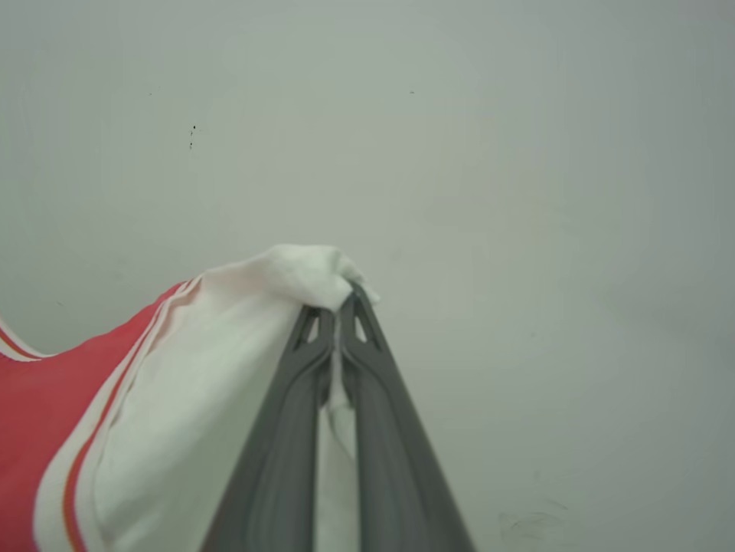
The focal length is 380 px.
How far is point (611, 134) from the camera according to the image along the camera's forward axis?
42.8 centimetres

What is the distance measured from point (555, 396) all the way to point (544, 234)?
0.221 m

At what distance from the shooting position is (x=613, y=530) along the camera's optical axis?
0.544 meters

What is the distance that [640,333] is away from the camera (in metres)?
0.495

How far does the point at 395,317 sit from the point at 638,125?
35.6 centimetres

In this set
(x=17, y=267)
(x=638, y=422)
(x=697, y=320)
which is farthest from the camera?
(x=17, y=267)

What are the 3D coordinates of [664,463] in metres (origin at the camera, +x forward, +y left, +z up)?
(0.522, -0.399, -0.252)

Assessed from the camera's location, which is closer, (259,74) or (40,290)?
(259,74)

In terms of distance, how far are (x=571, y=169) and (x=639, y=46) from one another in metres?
0.138

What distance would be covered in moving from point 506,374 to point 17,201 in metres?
0.835

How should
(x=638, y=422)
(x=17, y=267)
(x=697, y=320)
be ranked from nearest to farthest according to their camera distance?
(x=697, y=320), (x=638, y=422), (x=17, y=267)

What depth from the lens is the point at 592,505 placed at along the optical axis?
541 mm

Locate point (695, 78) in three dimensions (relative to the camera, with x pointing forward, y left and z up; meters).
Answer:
(0.398, -0.341, 0.205)

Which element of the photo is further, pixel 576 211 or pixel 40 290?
pixel 40 290

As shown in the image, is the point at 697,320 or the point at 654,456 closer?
the point at 697,320

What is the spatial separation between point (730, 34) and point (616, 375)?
400mm

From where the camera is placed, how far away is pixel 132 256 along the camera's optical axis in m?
0.566

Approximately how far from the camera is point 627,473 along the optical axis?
0.529 m

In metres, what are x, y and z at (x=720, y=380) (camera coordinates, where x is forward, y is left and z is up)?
(0.489, -0.443, -0.132)

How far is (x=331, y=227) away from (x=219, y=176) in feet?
0.605

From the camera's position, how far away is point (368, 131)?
50.0cm

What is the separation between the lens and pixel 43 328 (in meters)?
0.606

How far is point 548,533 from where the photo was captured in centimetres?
55.4
